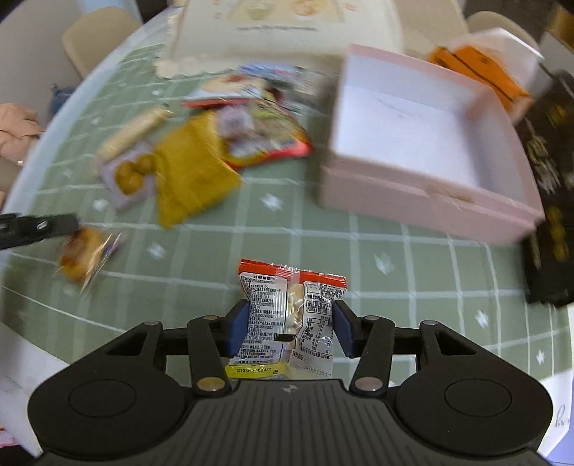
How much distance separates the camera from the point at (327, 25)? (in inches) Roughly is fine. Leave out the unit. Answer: 11
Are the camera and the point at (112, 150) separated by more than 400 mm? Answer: No
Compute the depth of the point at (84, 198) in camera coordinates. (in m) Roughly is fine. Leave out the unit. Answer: 0.28
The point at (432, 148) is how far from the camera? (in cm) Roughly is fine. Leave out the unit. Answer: 27
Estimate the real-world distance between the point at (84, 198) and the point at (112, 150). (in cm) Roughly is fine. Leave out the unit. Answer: 8
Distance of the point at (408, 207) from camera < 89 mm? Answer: No
